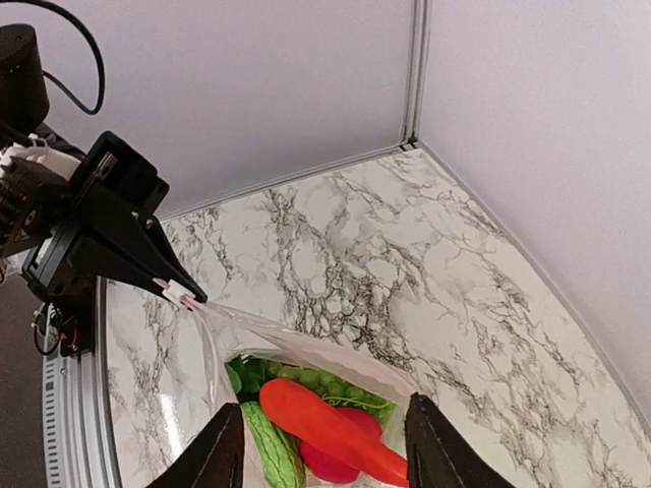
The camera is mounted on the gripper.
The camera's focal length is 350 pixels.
> Give me the depth of the point at x=482, y=84. [mm] No need to be exact.
539
> Measure the point at x=62, y=452 to the point at x=254, y=253, straight line. [mm] No need to be exact.
456
> Report the depth value at the point at x=254, y=253. [mm] No need to be exact.
582
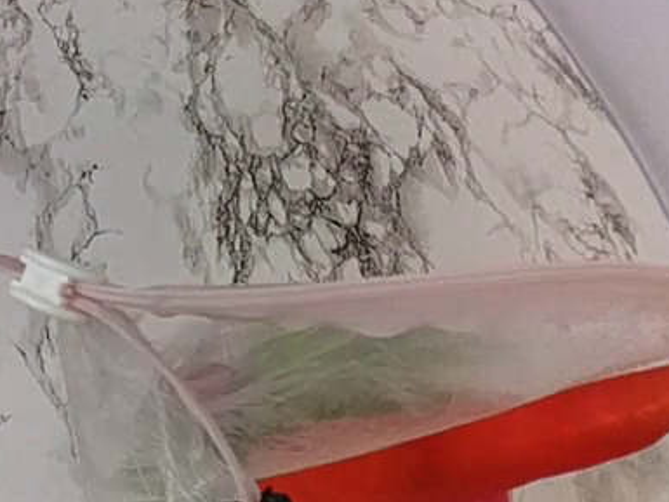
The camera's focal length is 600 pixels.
> Give me the depth of the point at x=602, y=233. [mm] No need to be exact.
490
> Measure the point at x=329, y=68 to the point at x=506, y=174, straight line. [mm] No need to be exact.
172
> Report the depth value at the point at x=223, y=25. [mm] No need to be exact.
481
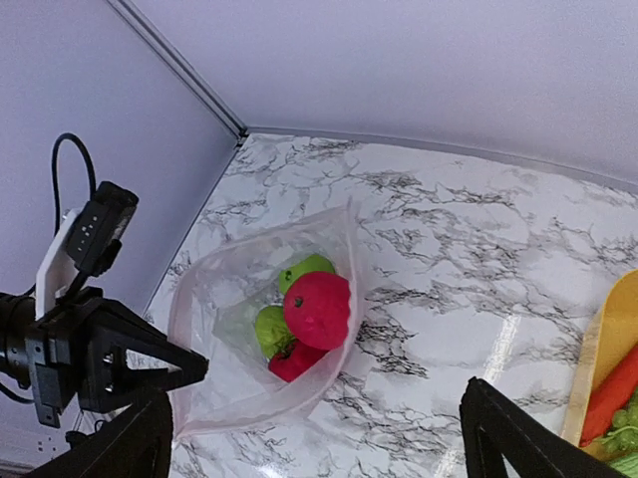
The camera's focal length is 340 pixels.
> Give me the depth of the point at x=169, y=377. [mm] No need to be exact.
202
> Measure the point at x=451, y=360 to the point at x=169, y=377, straight line. [mm] No need to be exact.
312
> Report the depth value at the point at x=451, y=360. [mm] No need to be exact.
367
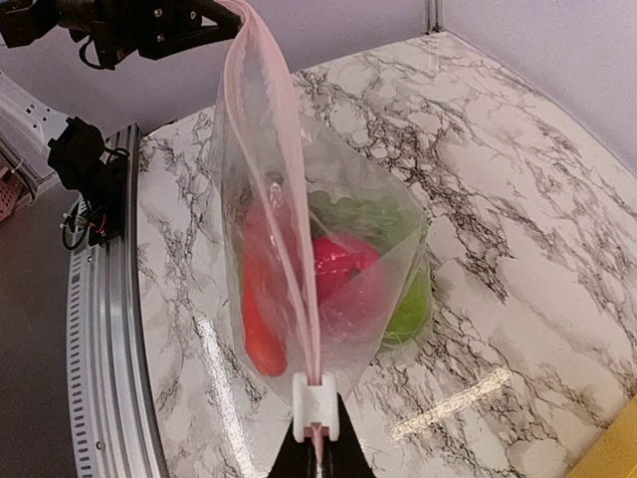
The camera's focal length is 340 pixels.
> Give me the depth of the point at x=78, y=144. [mm] No need to be exact.
405
> Measure the point at x=522, y=380 to the point at x=539, y=39, straight line. [mm] No need to be exact.
549
> Report the depth value at the point at x=556, y=324. [mm] No need to be exact.
280
